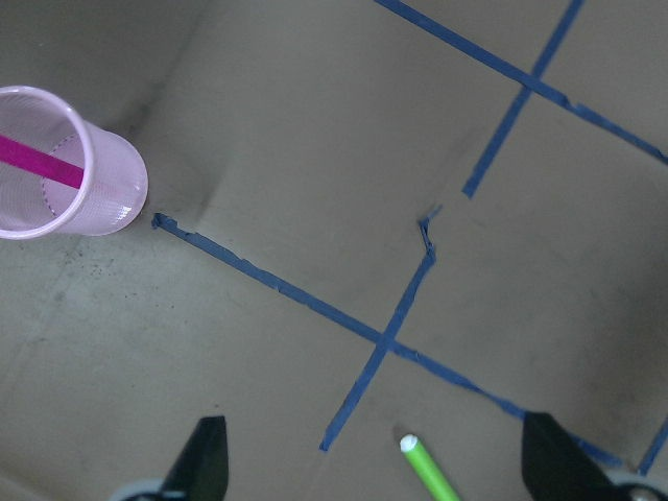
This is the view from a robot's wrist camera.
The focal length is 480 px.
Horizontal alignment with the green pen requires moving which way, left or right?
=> right
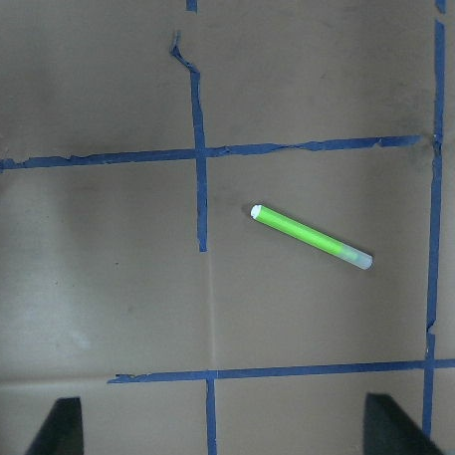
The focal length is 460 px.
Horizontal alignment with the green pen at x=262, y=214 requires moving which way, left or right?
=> right
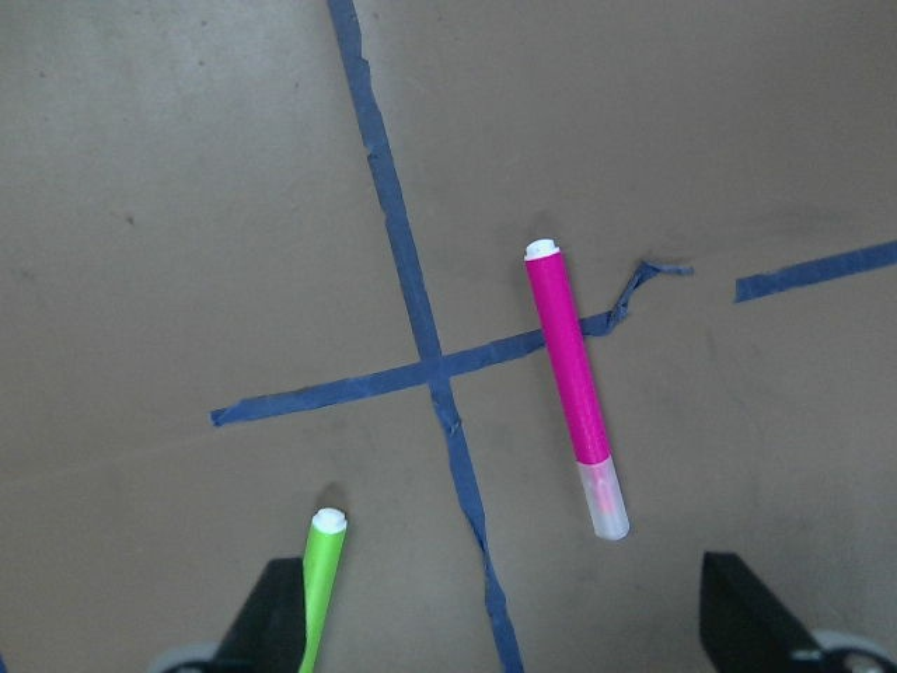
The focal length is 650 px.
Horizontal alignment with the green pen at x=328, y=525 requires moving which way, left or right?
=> left
